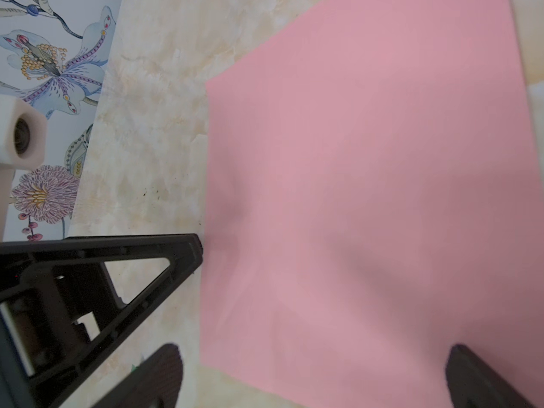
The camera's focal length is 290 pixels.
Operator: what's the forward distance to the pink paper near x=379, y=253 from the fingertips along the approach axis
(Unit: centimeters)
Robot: 3.3 centimeters
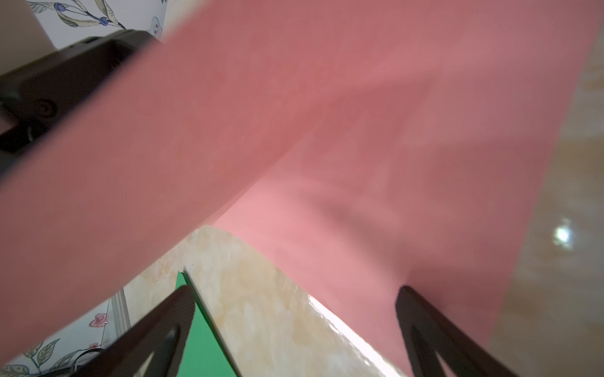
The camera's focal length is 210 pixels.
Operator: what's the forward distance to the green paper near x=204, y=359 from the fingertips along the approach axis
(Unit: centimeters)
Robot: 4.5 centimeters
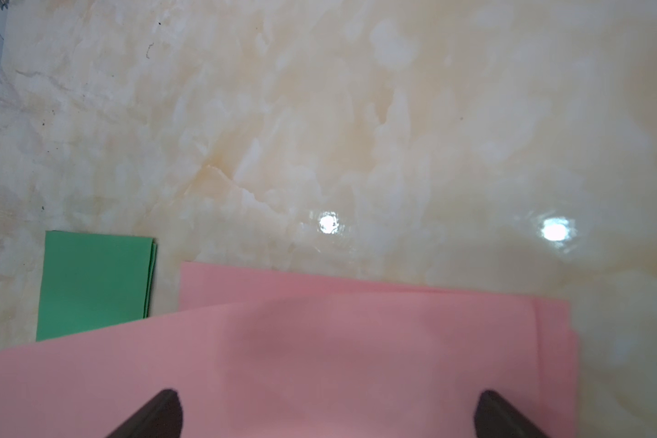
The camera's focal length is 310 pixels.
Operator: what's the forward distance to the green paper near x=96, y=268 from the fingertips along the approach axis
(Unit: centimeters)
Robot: 14.5 centimeters
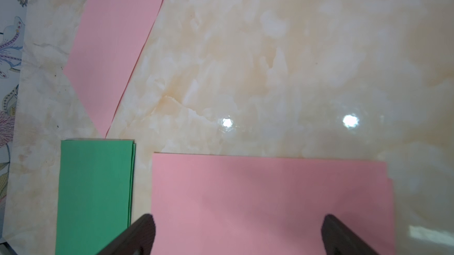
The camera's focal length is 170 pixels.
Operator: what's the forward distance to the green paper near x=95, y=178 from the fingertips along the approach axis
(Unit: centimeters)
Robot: 11.1 centimeters
